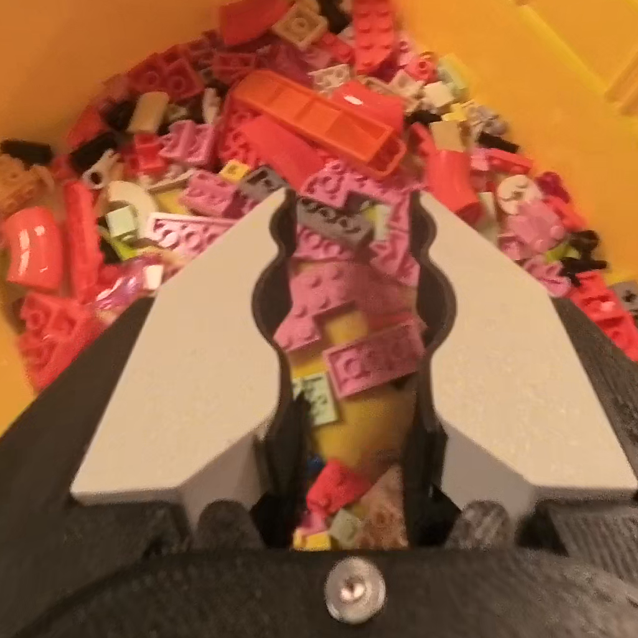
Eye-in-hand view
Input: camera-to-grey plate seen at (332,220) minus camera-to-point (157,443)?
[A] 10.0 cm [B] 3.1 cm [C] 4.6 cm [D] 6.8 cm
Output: A
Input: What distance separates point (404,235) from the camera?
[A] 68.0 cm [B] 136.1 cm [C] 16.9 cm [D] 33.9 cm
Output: C
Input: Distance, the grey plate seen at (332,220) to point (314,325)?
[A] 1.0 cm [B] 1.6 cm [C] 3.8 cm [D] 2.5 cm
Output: C
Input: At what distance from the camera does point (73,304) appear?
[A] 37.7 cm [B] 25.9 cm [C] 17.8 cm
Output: C
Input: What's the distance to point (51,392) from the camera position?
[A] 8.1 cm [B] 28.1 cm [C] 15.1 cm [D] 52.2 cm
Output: A
